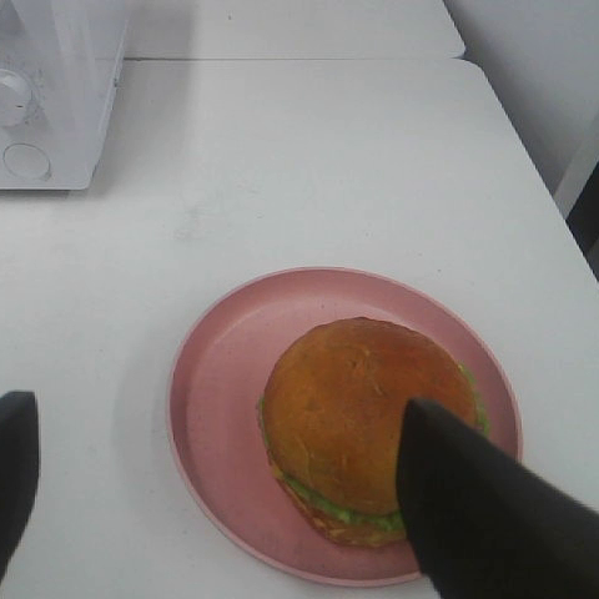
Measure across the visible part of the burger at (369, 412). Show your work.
True size ≈ 11.1 cm
Endpoints: (297, 506), (427, 338)
Apparent size = sqrt((427 - 297)^2 + (506 - 338)^2) = 212 px
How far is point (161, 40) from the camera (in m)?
0.72
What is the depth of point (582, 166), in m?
0.60
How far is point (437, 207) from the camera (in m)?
0.53
